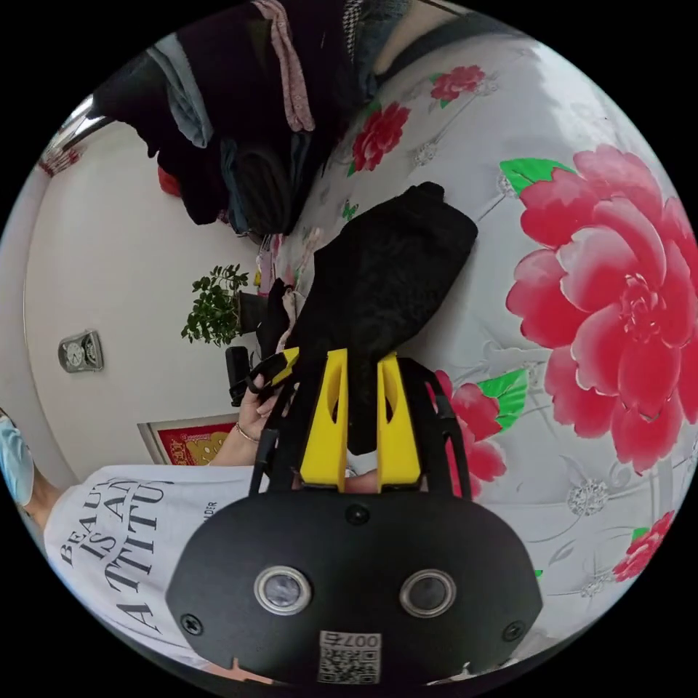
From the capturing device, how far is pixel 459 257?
0.383 ft

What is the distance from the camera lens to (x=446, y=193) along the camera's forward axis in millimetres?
138

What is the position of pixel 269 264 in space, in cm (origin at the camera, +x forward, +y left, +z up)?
(97.5, 41.9, 48.7)

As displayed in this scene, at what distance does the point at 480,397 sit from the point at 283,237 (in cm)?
86.9

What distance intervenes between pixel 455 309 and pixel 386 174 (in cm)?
20.9

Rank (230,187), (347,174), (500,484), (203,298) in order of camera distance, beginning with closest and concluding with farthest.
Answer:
(500,484) < (347,174) < (230,187) < (203,298)

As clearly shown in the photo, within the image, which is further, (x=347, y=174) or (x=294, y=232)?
(x=294, y=232)

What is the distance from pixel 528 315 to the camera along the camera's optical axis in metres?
0.100

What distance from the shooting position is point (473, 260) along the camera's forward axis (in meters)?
0.131

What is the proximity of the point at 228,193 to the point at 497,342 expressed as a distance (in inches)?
26.92

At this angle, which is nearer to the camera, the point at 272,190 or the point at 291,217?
the point at 272,190

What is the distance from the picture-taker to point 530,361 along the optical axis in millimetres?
101

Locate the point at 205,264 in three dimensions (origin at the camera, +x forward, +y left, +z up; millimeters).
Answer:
(1131, 993, 638)

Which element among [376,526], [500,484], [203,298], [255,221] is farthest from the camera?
[203,298]

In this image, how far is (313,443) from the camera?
0.069 meters

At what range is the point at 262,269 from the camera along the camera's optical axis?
3.365ft

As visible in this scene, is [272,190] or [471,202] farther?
[272,190]

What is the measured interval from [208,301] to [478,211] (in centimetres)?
109.7

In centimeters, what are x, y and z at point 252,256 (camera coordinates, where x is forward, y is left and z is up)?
(125.2, 67.5, 70.4)

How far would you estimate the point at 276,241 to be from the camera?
853mm

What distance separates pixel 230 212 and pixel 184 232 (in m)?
1.046

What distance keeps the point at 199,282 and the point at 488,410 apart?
1237 mm

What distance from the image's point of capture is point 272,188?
40.8 centimetres
